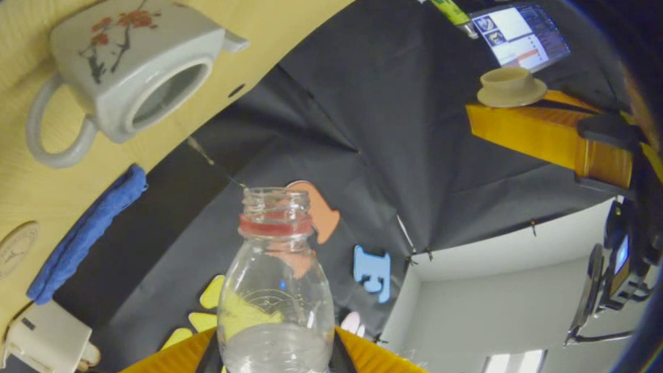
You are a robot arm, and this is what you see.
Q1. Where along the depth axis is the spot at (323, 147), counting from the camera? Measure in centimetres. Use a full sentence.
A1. The depth of the spot at (323, 147) is 109.7 cm.

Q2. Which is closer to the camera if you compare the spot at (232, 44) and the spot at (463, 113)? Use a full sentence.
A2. Comparing the spot at (232, 44) and the spot at (463, 113), the smaller distance from the camera belongs to the spot at (232, 44).

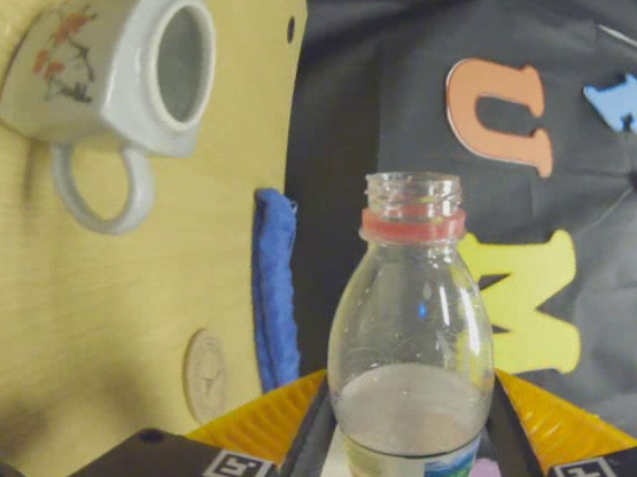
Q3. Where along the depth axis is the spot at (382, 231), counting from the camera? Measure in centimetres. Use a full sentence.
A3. The depth of the spot at (382, 231) is 11.1 cm.

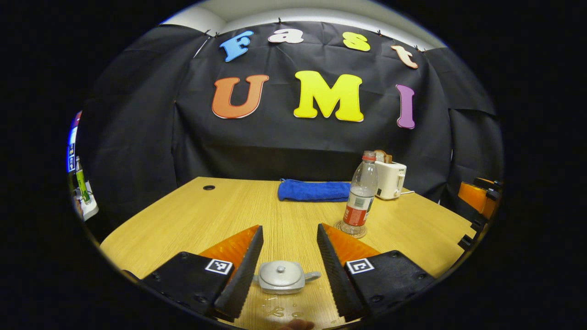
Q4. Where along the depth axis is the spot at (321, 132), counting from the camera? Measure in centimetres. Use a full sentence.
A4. The depth of the spot at (321, 132) is 63.7 cm.

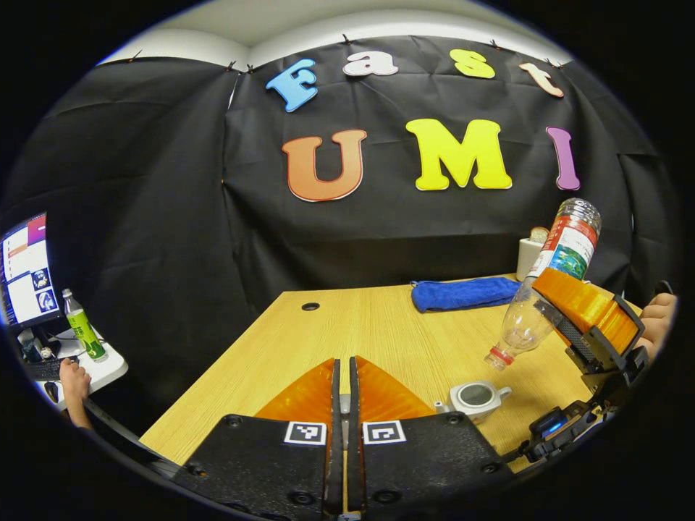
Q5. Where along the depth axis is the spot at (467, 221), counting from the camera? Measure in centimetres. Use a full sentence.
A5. The depth of the spot at (467, 221) is 64.9 cm.

